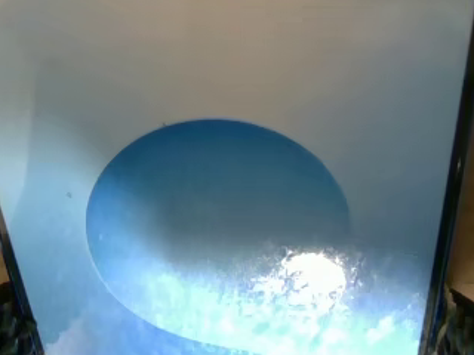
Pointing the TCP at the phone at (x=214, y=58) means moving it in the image up.
